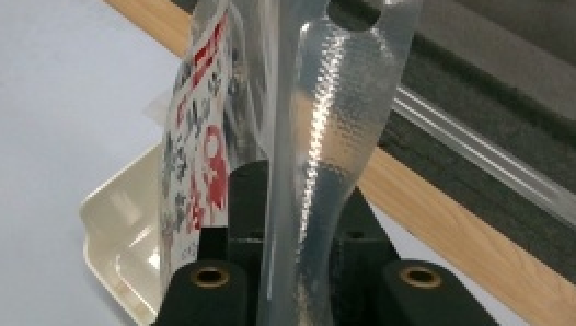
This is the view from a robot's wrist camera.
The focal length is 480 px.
Could you work out the distance between the spot at <49, 149> and the spot at <187, 320> in centimeters? Just the number.
44.3

Could you work out the distance between the spot at <141, 316> and the spot at <136, 130> in centimeters? Just the number.
19.1

Could you work out the distance between the spot at <338, 160> and the spot at <384, 268> in centimeters? Just the number.
1.9

What depth would a depth sensor at the camera report for the spot at <136, 130> in centimeters? Just the number.
46.5

Could you estimate how far the spot at <141, 316> is from the camera in centimeters? Just the number.
35.6

Find the distance between the spot at <384, 268> and the camera. [centimeters] Just the number.
7.4

